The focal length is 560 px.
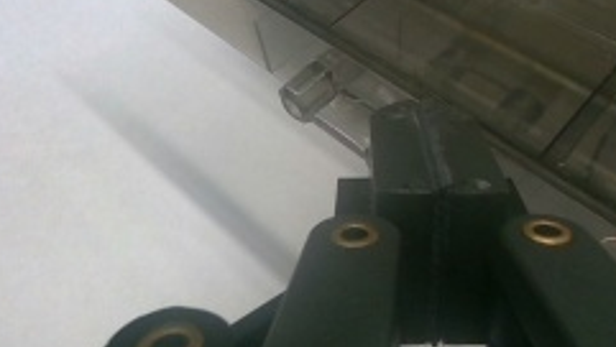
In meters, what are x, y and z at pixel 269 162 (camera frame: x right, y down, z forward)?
(-0.014, -0.005, 0.217)

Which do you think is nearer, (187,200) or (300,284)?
(300,284)

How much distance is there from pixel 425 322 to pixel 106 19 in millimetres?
243

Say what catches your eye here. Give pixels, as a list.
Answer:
- small clear handle [308, 98]
- box [604, 11]

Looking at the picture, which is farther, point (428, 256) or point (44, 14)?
point (44, 14)

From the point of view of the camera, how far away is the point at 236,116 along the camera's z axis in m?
0.232

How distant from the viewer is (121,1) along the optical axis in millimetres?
283

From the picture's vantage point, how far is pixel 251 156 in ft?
0.720

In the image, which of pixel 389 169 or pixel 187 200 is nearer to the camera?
pixel 389 169

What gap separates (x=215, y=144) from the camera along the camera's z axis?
22.5cm

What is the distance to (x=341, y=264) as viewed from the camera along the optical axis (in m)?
0.070

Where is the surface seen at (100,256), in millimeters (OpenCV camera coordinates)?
(-71, 29, 205)

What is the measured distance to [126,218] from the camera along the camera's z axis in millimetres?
212

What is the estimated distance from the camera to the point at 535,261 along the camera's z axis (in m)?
0.065

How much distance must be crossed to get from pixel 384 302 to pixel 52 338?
160mm

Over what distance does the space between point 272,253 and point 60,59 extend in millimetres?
145

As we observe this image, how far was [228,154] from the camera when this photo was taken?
0.222m
